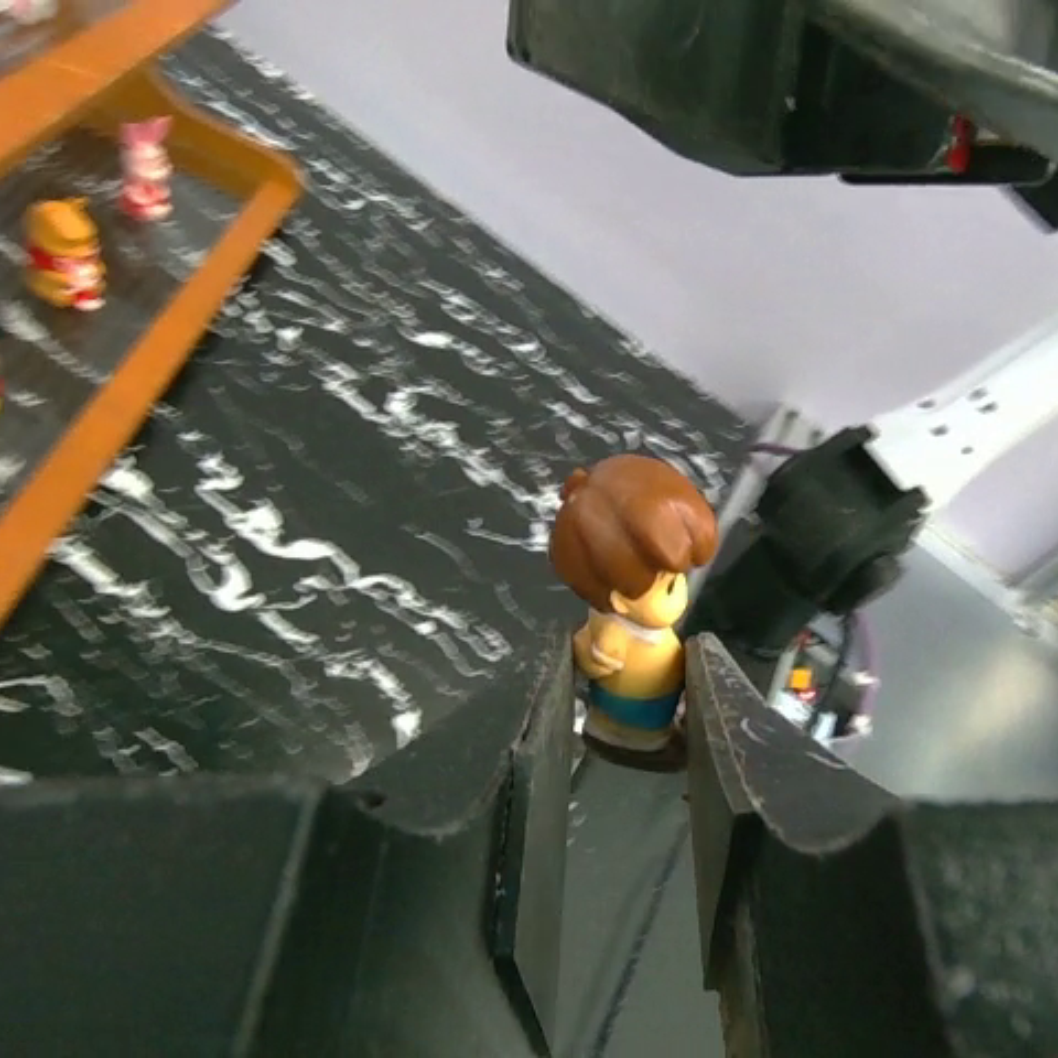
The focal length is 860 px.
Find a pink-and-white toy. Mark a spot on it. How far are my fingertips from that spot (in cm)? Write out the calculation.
Where the fingertips would meet: pixel (635, 649), depth ≈ 14.9 cm
Pink-and-white toy: pixel (146, 199), depth ≈ 48.4 cm
Ahead = object depth − fingertip depth = 48.4 − 14.9 = 33.5 cm
Right of the fingertips ≈ -28.3 cm
Down from the fingertips ≈ -21.1 cm
Total distance = √(ahead² + right² + down²) = √(33.5² + (-28.3)² + (-21.1)²) = 48.7 cm
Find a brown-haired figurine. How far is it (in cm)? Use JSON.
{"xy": [635, 527], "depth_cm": 12.2}
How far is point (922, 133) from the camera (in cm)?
17.0
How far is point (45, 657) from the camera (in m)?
0.335
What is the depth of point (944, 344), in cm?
73.2
